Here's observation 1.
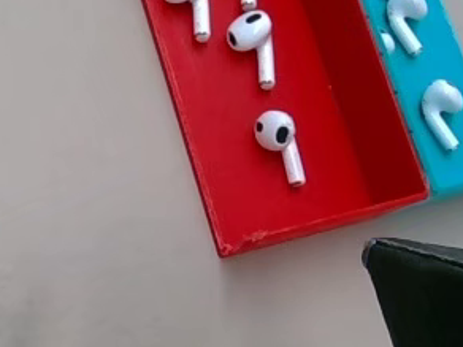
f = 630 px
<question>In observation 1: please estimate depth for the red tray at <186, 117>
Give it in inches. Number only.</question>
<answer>9.4</answer>
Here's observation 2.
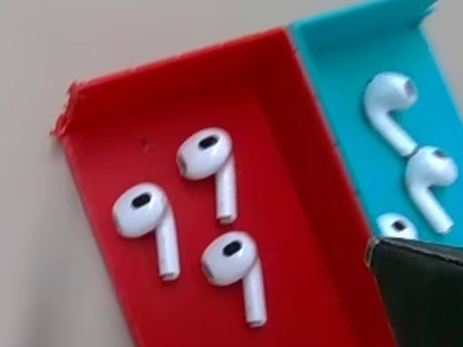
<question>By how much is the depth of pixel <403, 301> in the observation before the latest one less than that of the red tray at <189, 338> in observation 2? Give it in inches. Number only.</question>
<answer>3.9</answer>
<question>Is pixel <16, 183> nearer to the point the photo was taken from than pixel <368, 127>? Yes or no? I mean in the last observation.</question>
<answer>yes</answer>
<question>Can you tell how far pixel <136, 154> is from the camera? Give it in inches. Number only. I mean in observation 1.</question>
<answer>9.0</answer>
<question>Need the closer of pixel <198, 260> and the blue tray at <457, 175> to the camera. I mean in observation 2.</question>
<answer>pixel <198, 260></answer>
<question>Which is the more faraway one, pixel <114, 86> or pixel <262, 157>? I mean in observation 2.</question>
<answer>pixel <262, 157></answer>
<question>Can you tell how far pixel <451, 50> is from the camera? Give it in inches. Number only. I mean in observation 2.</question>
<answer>10.1</answer>
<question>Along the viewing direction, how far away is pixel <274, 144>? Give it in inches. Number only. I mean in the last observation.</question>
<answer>8.7</answer>
